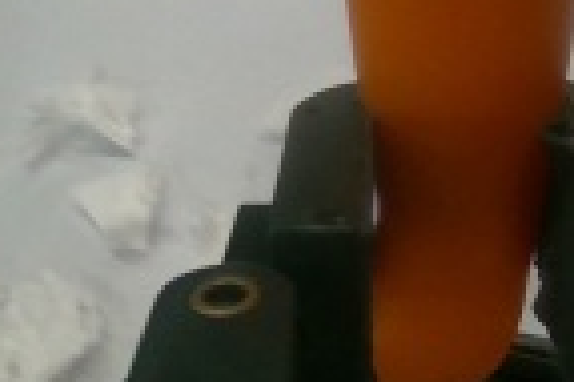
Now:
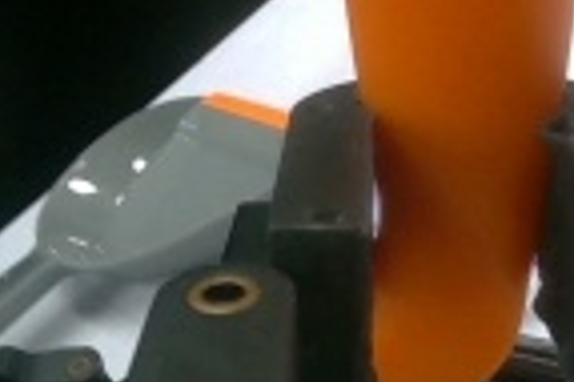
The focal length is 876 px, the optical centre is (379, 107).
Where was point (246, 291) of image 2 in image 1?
on the gripper
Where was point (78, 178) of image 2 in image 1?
out of view
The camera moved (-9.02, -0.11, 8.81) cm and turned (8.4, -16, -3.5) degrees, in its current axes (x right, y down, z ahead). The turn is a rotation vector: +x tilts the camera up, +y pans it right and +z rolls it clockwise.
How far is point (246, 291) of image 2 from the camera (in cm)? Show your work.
In image 1: it moves with the camera, so can't triangulate
Depth ≈ 7.2 cm
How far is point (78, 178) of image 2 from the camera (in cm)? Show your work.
In image 1: out of view, so can't triangulate
Depth ≈ 52.8 cm
